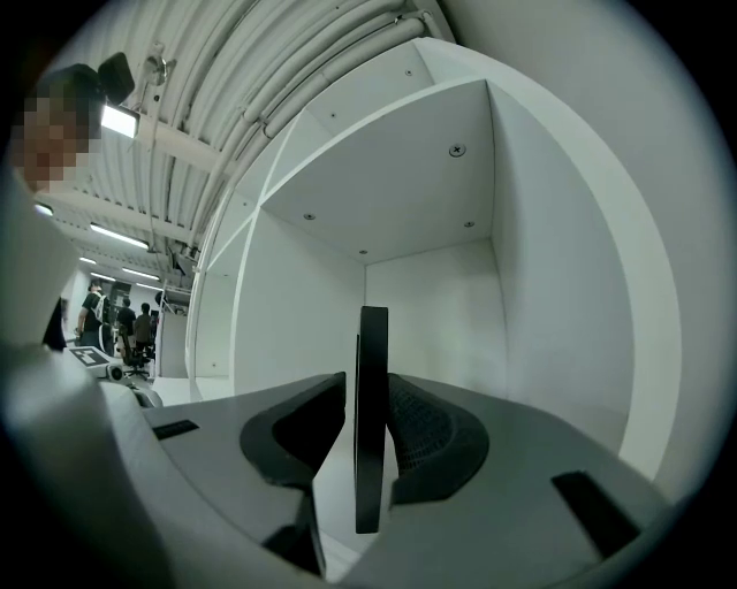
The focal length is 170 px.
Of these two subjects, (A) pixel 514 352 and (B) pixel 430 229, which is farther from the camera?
(B) pixel 430 229

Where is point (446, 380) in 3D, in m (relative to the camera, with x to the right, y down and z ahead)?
(0.127, 0.148, 0.254)

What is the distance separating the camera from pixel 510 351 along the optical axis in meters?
0.194

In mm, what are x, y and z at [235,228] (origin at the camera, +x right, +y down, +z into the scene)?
(-460, -215, 495)

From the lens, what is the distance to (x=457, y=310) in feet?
0.882

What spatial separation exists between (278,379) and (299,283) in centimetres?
12.6

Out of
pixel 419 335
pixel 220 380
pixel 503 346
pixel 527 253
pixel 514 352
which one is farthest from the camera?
pixel 220 380

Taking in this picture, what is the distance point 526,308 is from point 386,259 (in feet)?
0.854

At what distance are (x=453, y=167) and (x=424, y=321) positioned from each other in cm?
23.4

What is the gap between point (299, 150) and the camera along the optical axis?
24.8 centimetres

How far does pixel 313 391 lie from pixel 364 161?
0.607ft

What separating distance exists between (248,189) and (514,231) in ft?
2.423

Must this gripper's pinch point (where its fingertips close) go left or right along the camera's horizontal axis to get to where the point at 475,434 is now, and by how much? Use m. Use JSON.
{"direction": "right", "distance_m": 0.039}

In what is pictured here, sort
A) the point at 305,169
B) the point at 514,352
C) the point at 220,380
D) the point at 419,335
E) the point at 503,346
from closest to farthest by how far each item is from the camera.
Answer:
the point at 305,169 < the point at 514,352 < the point at 503,346 < the point at 419,335 < the point at 220,380

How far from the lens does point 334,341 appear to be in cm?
27.0

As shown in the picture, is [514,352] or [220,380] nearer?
[514,352]

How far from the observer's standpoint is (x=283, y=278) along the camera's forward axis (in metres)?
0.209

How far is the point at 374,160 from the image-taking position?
141 millimetres

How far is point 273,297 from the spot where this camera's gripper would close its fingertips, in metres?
0.146

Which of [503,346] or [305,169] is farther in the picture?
[503,346]

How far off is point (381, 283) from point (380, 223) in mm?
141

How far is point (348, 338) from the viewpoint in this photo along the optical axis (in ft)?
0.984

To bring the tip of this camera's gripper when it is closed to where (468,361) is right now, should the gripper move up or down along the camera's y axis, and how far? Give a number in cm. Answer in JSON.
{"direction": "down", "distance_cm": 6.1}

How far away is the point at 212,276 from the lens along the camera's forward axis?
16.69 inches

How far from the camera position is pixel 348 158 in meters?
0.137

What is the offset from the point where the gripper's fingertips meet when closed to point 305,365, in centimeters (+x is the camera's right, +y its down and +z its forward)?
(-7.9, 4.9, 11.1)

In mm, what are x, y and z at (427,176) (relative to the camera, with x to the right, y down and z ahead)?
(61, -118, 156)
